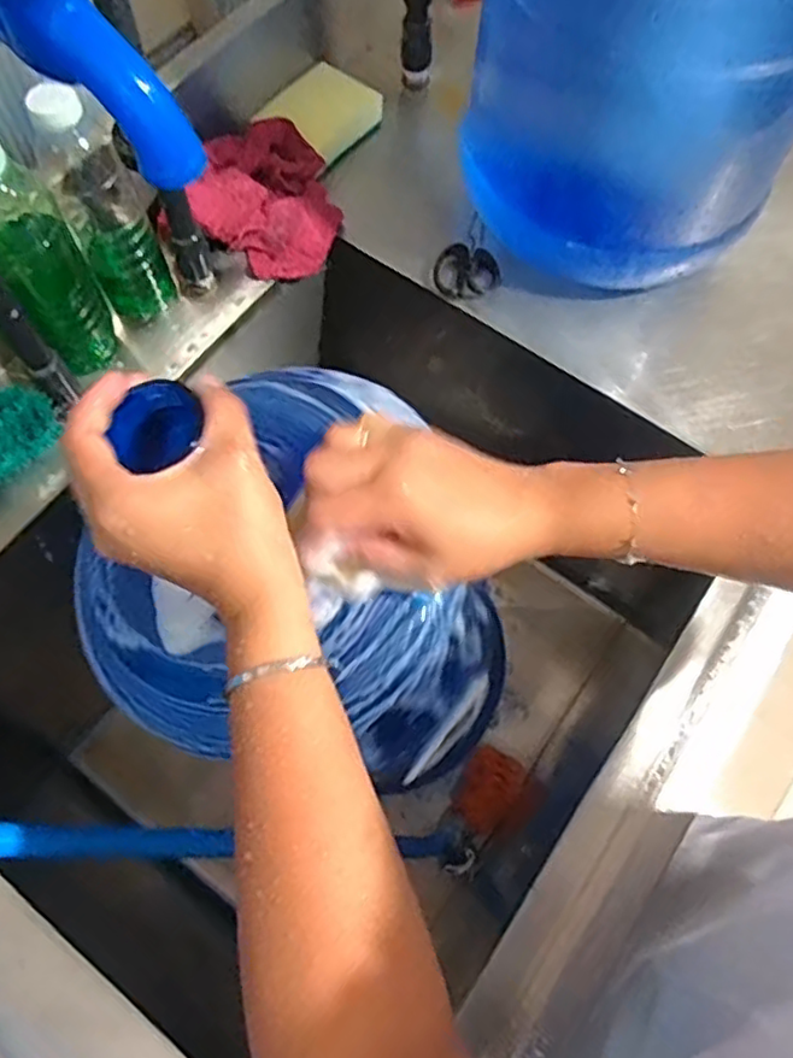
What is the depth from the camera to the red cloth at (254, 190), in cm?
61.7
